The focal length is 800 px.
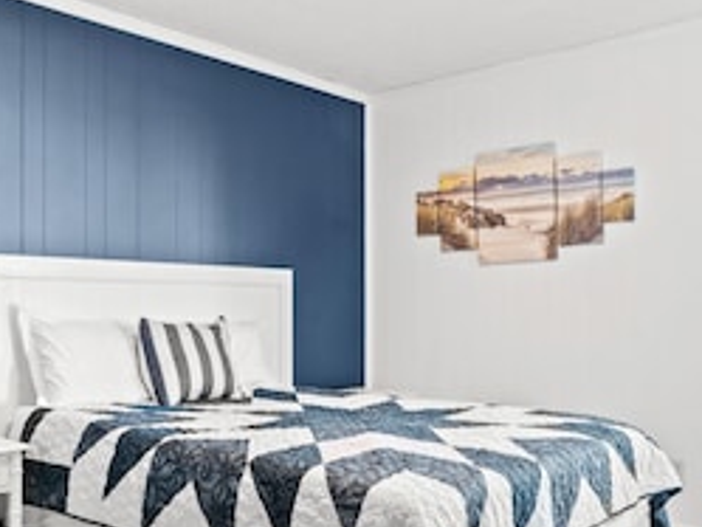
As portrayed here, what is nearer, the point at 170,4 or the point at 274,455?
the point at 274,455

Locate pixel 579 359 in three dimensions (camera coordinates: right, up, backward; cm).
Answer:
(118, -51, -425)

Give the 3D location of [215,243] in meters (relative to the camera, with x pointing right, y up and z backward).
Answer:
(-0.74, 0.10, -4.26)

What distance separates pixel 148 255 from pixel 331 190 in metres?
1.47

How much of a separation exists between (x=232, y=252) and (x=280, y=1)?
4.40 ft

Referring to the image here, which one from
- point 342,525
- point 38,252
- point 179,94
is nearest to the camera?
point 342,525

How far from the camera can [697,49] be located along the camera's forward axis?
13.0 feet

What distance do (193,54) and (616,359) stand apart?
2.67m

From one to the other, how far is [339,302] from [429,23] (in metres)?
1.79

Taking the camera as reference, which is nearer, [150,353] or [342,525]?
[342,525]

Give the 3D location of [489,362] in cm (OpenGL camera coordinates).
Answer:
(77, -57, -459)

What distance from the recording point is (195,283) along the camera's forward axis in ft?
13.3

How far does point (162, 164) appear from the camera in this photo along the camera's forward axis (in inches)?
157

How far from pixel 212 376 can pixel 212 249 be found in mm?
919

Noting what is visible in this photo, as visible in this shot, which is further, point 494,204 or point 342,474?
point 494,204

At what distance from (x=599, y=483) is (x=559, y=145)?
7.35ft

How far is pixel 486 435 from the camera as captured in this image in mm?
2695

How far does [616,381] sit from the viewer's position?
4118mm

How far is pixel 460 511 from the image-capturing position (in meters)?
2.00

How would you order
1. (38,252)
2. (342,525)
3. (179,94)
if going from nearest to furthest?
(342,525) → (38,252) → (179,94)

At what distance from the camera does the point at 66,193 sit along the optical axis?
357 centimetres

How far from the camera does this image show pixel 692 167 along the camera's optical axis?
13.0ft

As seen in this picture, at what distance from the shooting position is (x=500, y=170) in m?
4.62
